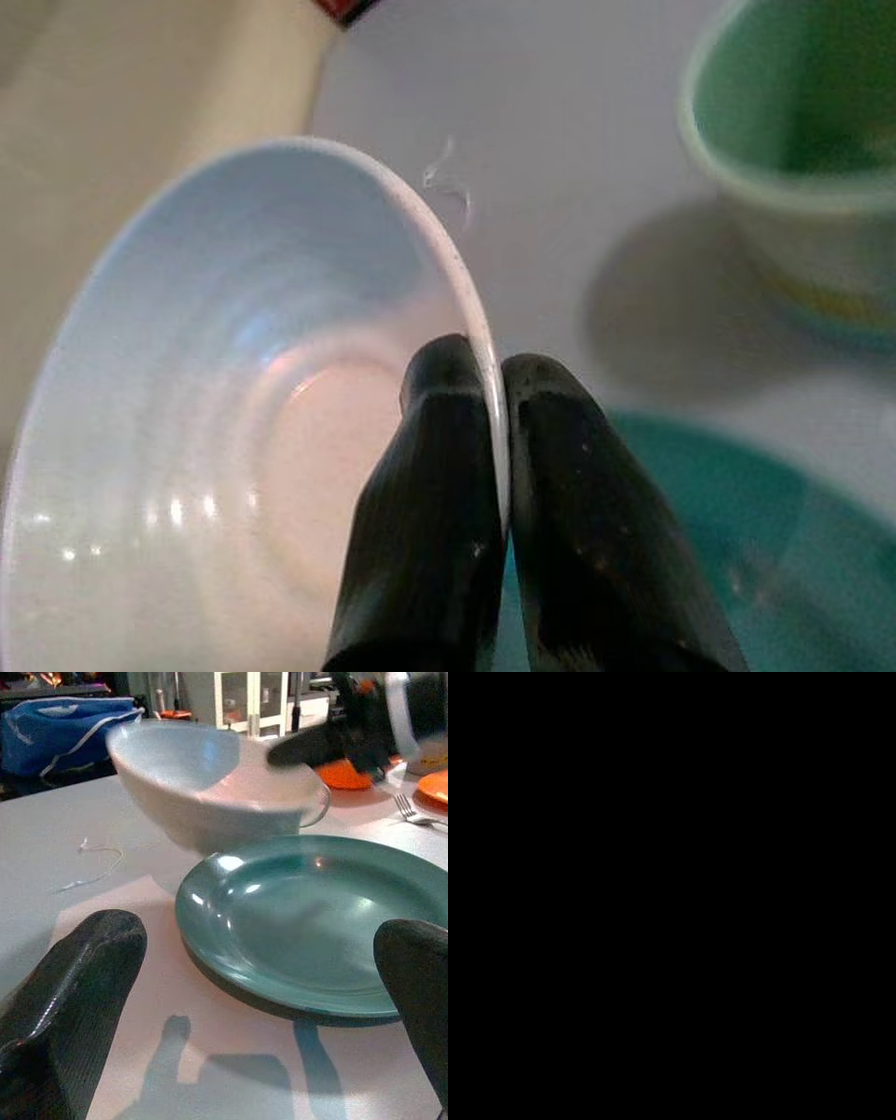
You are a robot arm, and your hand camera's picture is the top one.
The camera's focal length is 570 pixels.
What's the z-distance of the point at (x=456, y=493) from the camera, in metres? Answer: Maybe 0.062m.
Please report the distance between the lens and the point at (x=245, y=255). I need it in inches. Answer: It's about 6.1in away.
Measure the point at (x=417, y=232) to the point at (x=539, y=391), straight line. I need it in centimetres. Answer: Close to 3.8cm.
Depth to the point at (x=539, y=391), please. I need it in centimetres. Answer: That's 7.4cm.
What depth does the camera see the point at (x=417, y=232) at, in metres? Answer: Close to 0.097m.
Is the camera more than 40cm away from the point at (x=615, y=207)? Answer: No
